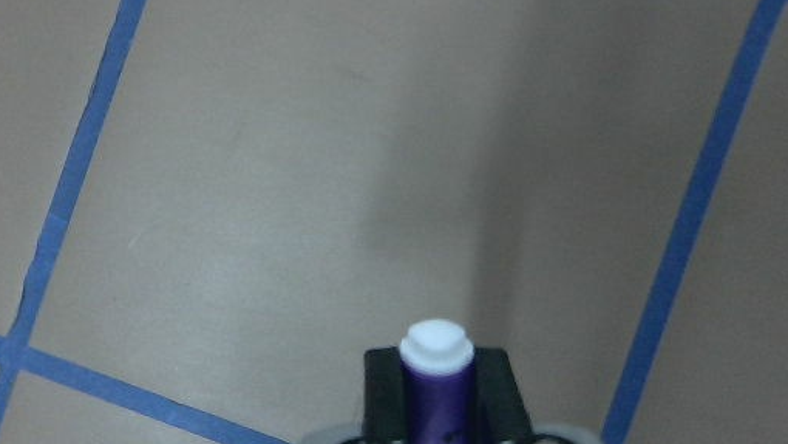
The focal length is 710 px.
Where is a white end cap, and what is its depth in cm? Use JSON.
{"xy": [434, 347], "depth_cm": 14.8}
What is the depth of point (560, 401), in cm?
28.4
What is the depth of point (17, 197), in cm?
29.6
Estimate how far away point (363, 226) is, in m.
0.288
